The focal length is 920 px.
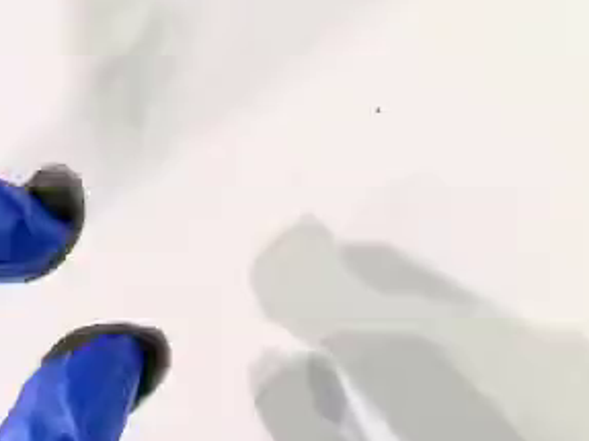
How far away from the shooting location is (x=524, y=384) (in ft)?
0.39

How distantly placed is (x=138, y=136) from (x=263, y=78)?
0.143 feet

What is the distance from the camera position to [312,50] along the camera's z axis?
16.1cm

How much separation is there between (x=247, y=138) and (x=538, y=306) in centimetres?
7.0

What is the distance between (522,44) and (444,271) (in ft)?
0.10

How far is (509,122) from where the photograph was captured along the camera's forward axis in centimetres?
12.8

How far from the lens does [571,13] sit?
0.405 ft

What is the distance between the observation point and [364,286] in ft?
0.47

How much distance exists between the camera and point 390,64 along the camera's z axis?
14.7 cm

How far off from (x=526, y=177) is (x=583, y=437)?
33 millimetres

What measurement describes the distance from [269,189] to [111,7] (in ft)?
0.28

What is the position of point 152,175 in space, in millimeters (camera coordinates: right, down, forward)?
(-30, -10, 196)

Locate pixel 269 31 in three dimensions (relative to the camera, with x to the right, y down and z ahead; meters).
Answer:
(-0.005, -0.035, 0.172)

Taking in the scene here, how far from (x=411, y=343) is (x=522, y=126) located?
34 mm

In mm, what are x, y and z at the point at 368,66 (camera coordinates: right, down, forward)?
(12, -24, 150)

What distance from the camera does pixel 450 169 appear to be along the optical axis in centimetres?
13.4

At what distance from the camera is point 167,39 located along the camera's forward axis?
0.655 feet

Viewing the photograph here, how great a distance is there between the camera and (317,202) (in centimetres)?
15.4
